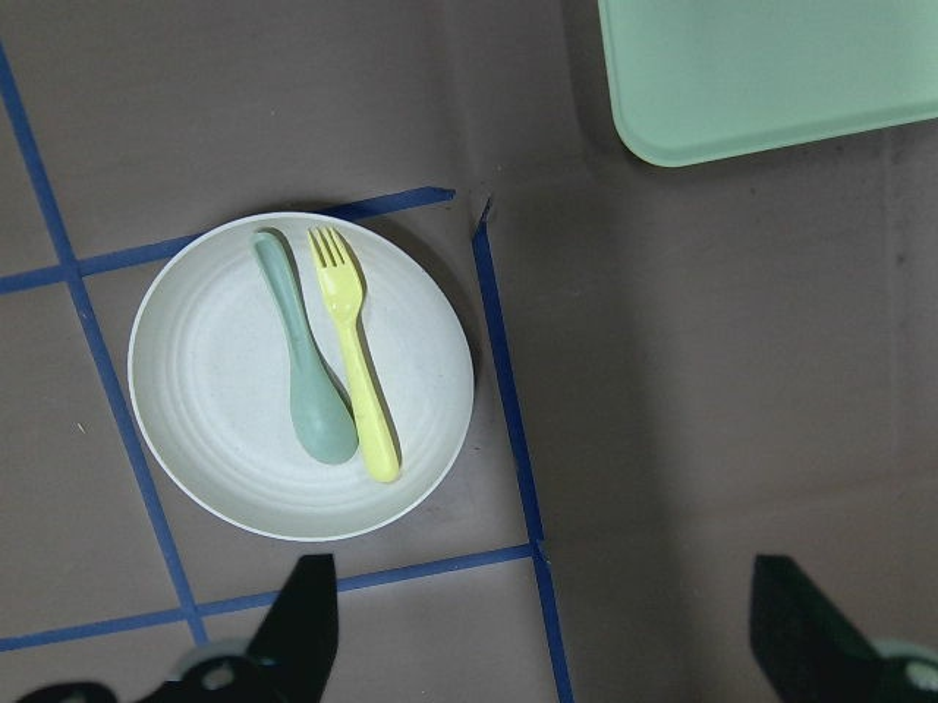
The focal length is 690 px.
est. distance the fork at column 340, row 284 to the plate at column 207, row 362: 0.100 meters.
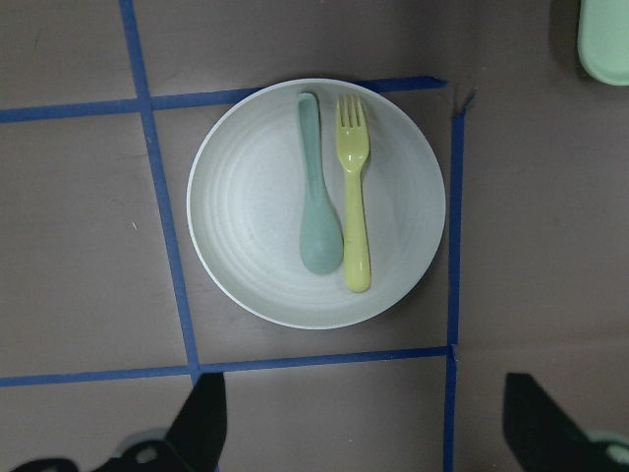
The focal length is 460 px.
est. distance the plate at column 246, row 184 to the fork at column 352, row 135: 0.094 meters.
